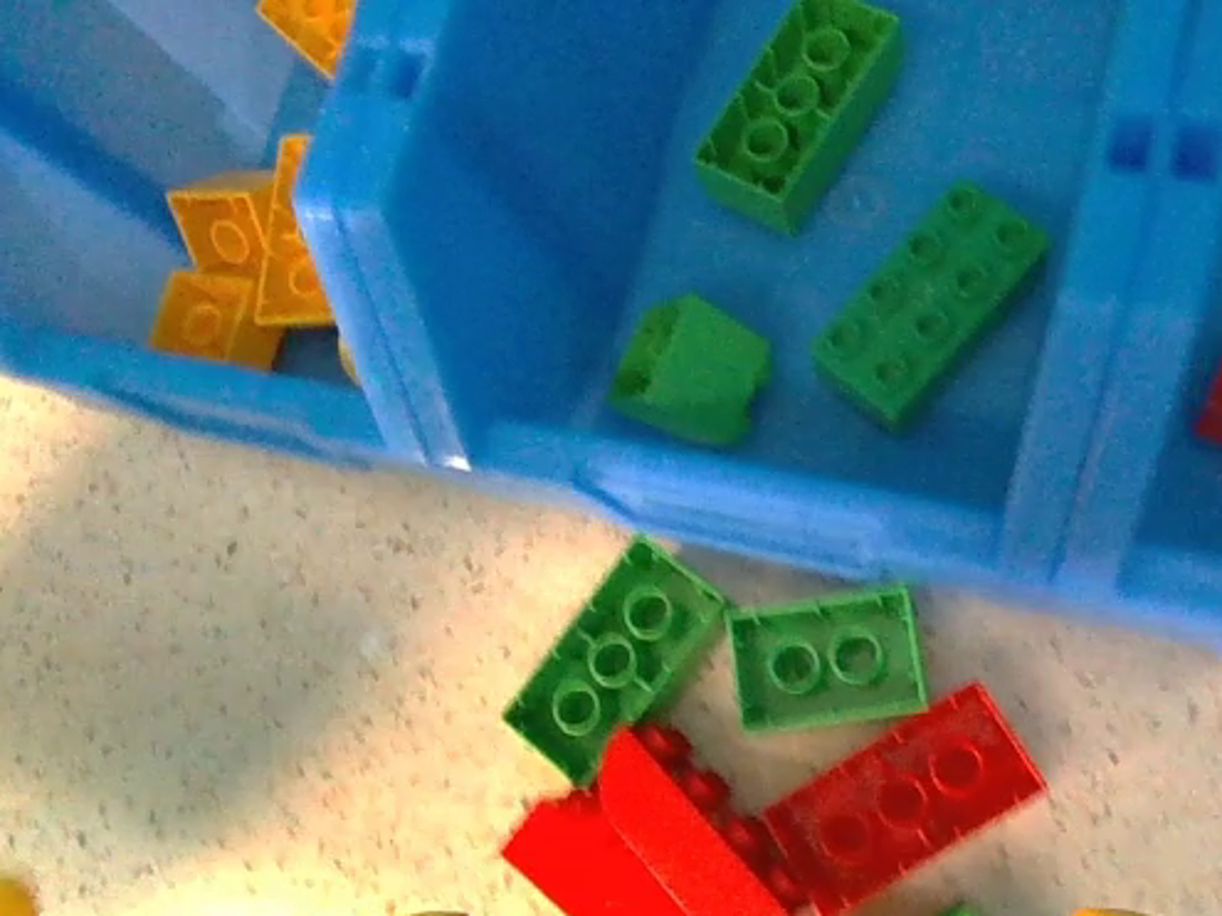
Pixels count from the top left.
In the picture, would the loose red bricks be moved right or left to get to the tray at column 702, row 482?
Answer: left
Does one of the loose red bricks come in wider than 0.02 m? Answer yes or no.
Answer: yes
Looking at the frame, which way is the tray at column 702, row 482 from the loose red bricks, up or down?
Answer: up
